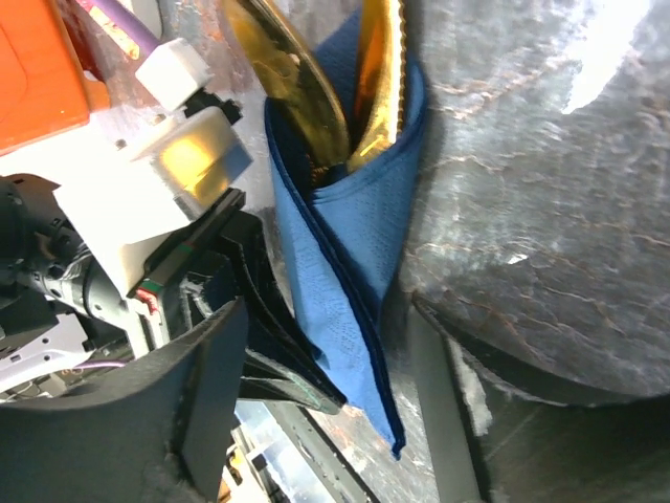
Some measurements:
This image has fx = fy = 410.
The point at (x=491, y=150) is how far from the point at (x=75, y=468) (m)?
0.098m
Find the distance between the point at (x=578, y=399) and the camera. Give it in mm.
61mm
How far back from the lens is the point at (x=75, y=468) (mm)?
55mm
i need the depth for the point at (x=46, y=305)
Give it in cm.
24.0cm
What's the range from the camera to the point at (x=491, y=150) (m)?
0.095m
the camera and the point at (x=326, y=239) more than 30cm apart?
no
